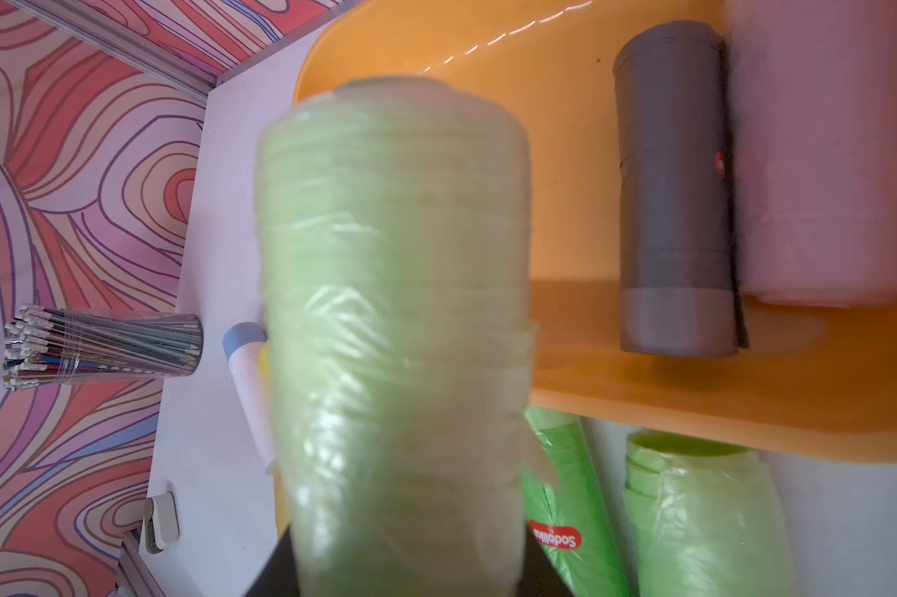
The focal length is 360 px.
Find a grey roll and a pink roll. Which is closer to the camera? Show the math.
Grey roll: at (669, 84), depth: about 17.0 cm
Pink roll: at (831, 120), depth: about 13.8 cm
Compare the depths: 13.8 < 17.0
Answer: pink roll
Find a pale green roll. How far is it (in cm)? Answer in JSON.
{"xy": [342, 203], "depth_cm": 5.8}
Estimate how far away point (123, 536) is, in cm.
59.4
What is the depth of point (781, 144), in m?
0.146
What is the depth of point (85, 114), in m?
0.537
